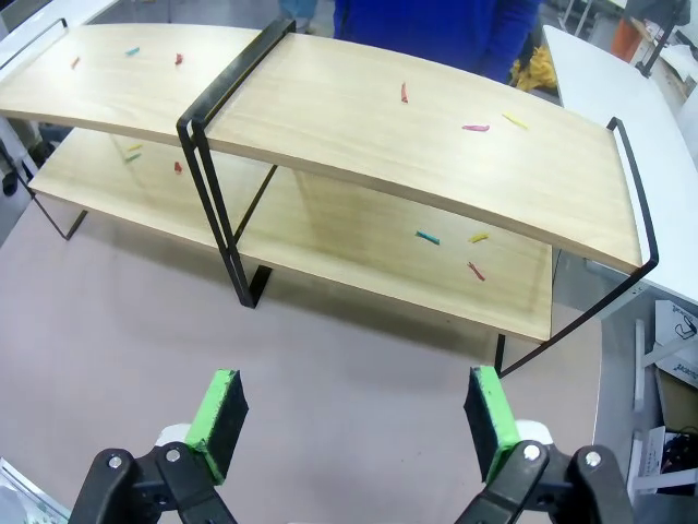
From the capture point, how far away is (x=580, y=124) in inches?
13.90

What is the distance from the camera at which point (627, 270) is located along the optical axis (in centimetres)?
27.7

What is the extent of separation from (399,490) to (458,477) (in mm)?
87

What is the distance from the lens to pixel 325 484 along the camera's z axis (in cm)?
47.9

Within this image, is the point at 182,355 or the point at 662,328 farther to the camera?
the point at 662,328

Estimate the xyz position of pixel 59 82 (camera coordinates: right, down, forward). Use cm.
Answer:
(-34.9, -22.5, 34.0)

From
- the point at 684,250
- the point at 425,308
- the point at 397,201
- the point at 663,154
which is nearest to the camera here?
the point at 425,308

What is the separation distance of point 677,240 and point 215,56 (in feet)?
3.437

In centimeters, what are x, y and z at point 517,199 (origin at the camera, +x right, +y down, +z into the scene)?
(13.3, -5.6, 28.9)

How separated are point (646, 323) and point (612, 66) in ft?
3.962

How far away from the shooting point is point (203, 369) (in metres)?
0.540

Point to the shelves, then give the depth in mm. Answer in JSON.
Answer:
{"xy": [436, 131], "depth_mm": 318}

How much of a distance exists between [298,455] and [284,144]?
406 mm

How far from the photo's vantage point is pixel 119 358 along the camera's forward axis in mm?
532

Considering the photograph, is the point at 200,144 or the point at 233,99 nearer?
the point at 200,144

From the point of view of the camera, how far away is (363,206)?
49.9 centimetres

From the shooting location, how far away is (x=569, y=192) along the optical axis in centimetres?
30.0

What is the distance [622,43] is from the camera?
1841 millimetres
